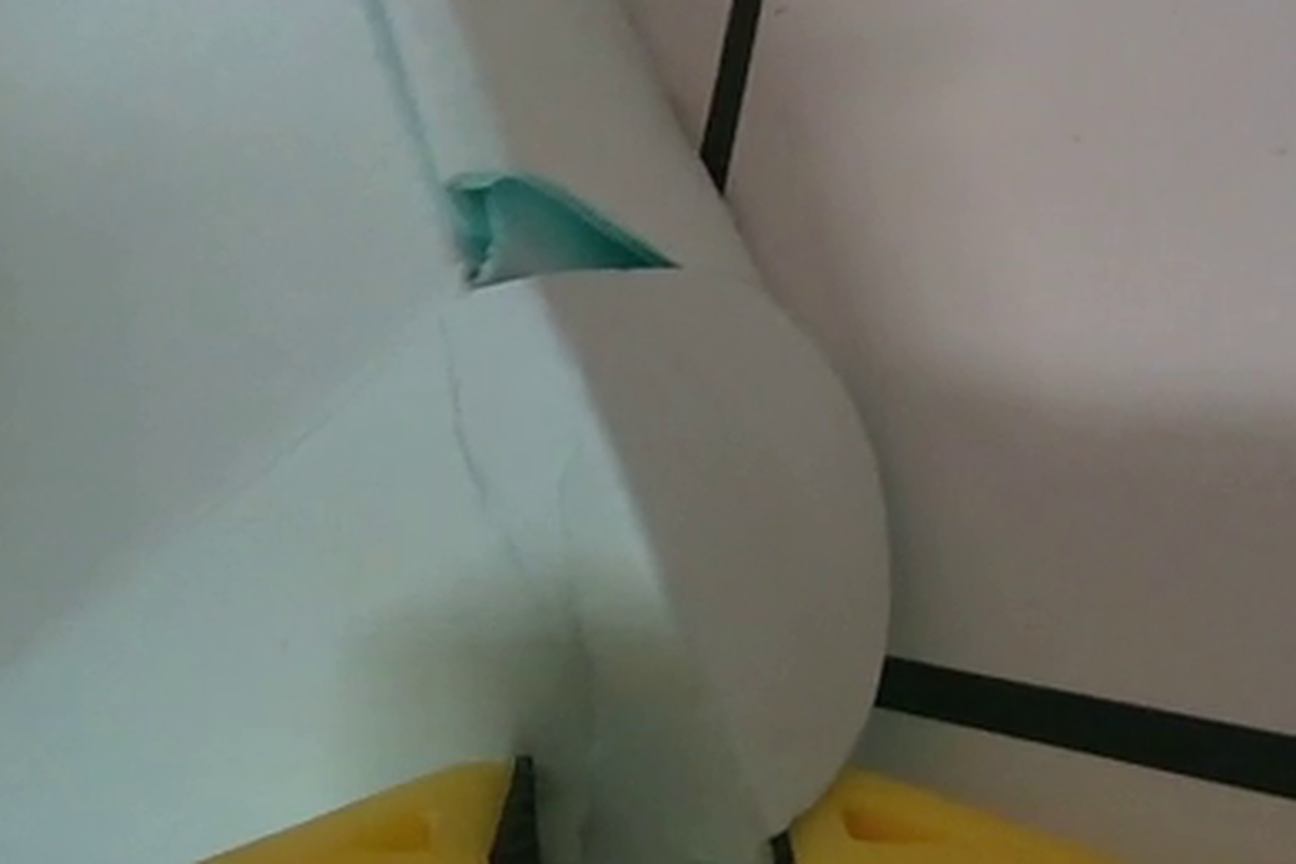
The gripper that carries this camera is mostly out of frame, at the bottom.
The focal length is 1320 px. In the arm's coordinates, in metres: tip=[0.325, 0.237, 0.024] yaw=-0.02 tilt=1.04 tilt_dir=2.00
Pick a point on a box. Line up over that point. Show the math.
Box: at (117, 367)
Spot straight below the gripper: (643, 830)
Gap right in the image: about -0.038 m
Gap up in the image: about 0.038 m
Image right, in the arm's axes = (cos(yaw), sin(yaw)) = (cos(-0.02), sin(-0.02)) = (1.000, -0.020)
Image up, in the arm's axes = (-sin(yaw), cos(yaw)) = (0.020, 1.000)
Move = gap right * image right + gap up * image up = -0.038 * (1.000, -0.020) + 0.038 * (0.020, 1.000) = (-0.037, 0.039) m
Target = tip + move = (0.325, 0.237) + (-0.037, 0.039) = (0.288, 0.276) m
Distance to move = sqrt((-0.037)^2 + 0.039^2) = 0.054 m
Lined up before the move (within 0.02 m)? 0.054 >= 0.02, so no
